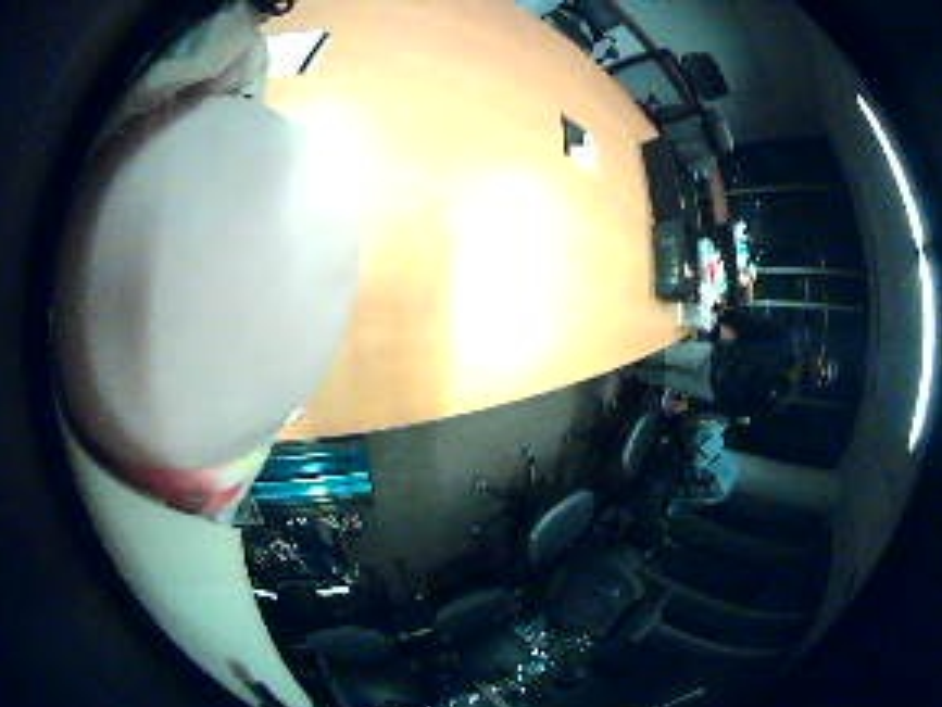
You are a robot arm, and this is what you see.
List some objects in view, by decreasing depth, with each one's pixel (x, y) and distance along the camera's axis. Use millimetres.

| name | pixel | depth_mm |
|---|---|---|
| black office chair | [643, 434] | 1551 |
| black office chair | [565, 522] | 1088 |

